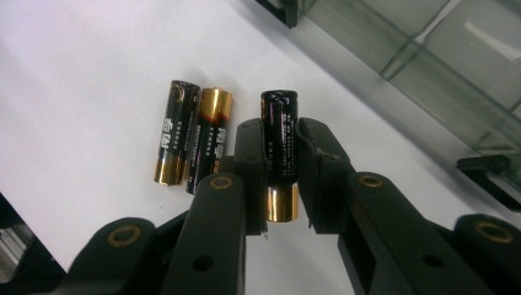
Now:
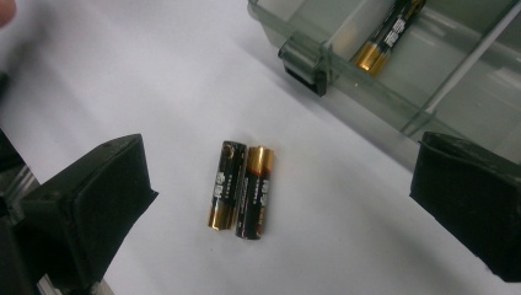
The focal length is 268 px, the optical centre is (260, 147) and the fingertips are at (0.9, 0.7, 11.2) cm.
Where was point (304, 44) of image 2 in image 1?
out of view
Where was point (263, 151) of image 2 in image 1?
[219, 94]
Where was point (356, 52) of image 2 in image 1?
out of view
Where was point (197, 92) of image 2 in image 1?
[140, 20]
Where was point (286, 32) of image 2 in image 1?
out of view
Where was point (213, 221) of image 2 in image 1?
[160, 176]
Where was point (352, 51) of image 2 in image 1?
out of view
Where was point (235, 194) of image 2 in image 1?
[186, 145]
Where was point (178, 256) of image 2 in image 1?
[124, 214]
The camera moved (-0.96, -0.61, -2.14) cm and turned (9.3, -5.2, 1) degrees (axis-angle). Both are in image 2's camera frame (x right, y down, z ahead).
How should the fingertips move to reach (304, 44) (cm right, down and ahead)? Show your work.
Same point in image 1: out of view, so can't triangulate
Depth by eye ≈ 12.0 cm
Right of the camera = (x − centre x) × depth ÷ focal length = (304 − 260) × 12.0 ÷ 268 = 2.0 cm
Down from the camera = (y − centre y) × depth ÷ focal length = (44 − 147) × 12.0 ÷ 268 = -4.6 cm
From the fingertips = (right, down, depth) − fingertips = (2.0, -4.6, 12.0) − (0.9, 0.7, 11.2) = (1.1, -5.3, 0.8) cm
If I closed now, would that point be between the fingertips? no
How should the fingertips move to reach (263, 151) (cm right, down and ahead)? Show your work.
Same point in image 1: (219, 94)
Lens distortion: small
Corrected for the turn = (219, 94) rotated by (-9.3, 5.2, -1) degrees = (244, 139)
Disparity in x = 244 − 263 = -19 px
Pixels from centre = 244 − 260 = -16 px
Depth = (focal length × move right − pixels from centre × move ahead) ÷ disparity = (268 × (-0.96) − (-16) × (-2.14)) ÷ (-19) = (-257.28 − 34.24) ÷ (-19) = -291.52 ÷ (-19) = 15.3 cm
Right of the camera = (x − centre x) × depth ÷ focal length = (263 − 260) × 15.3 ÷ 268 = 0.2 cm
Down from the camera = (y − centre y) × depth ÷ focal length = (151 − 147) × 15.3 ÷ 268 = 0.2 cm
From the fingertips = (right, down, depth) − fingertips = (0.2, 0.2, 15.3) − (0.9, 0.7, 11.2) = (-0.7, -0.5, 4.1) cm
If I closed now, would that point be between the fingertips? no
